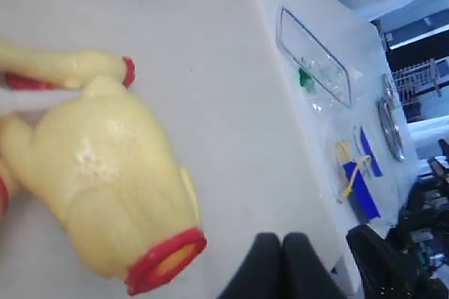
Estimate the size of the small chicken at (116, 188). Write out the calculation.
Physical size ≈ 12.3 cm
Edge pixels: (53, 107), (181, 270)
Apparent size = √((181 - 53)² + (270 - 107)²) = 207 px
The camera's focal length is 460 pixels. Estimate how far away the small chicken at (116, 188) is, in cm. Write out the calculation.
Distance from the camera = focal length × physical size / apparent size = 460 × 12.3 / 207 = 27.3 cm
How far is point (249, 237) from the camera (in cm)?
62.3
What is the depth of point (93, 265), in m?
0.258
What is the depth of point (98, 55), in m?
0.399
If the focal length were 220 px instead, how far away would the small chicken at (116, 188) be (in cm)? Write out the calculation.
Distance from the camera = focal length × physical size / apparent size = 220 × 12.3 / 207 = 13.1 cm
